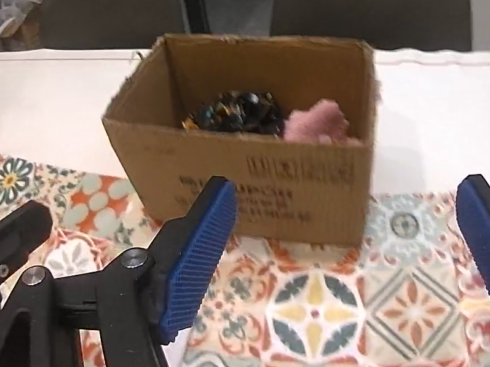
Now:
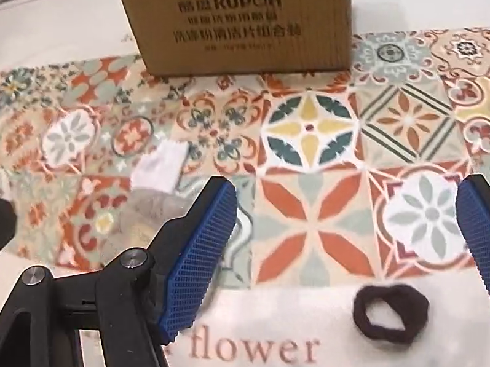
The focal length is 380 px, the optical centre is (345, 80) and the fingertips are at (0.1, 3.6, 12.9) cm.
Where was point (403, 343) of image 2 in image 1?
out of view
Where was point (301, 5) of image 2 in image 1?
[314, 200]
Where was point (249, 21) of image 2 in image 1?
[256, 204]
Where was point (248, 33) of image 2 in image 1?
[254, 212]
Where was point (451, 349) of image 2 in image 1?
out of view
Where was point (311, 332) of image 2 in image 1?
out of view
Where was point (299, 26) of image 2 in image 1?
[309, 215]
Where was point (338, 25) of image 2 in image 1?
[352, 216]
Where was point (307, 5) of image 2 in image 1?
[320, 202]
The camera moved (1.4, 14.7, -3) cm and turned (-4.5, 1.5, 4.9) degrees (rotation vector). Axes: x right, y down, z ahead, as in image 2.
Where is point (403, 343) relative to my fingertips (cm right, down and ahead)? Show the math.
Match in image 1: out of view, so can't triangulate
Depth by eye ≈ 19.0 cm
Right of the camera ≈ 3.5 cm
Down from the camera ≈ 16.1 cm
From the fingertips = (right, down, depth) - fingertips = (3.5, 16.1, 19.0) - (0.1, 3.6, 12.9) = (3.4, 12.5, 6.1) cm
Between the fingers? no
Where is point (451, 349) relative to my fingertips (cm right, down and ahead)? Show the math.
Match in image 1: out of view, so can't triangulate
Depth by eye ≈ 19.4 cm
Right of the camera ≈ 6.9 cm
Down from the camera ≈ 17.4 cm
From the fingertips = (right, down, depth) - fingertips = (6.9, 17.4, 19.4) - (0.1, 3.6, 12.9) = (6.8, 13.8, 6.5) cm
Between the fingers? no
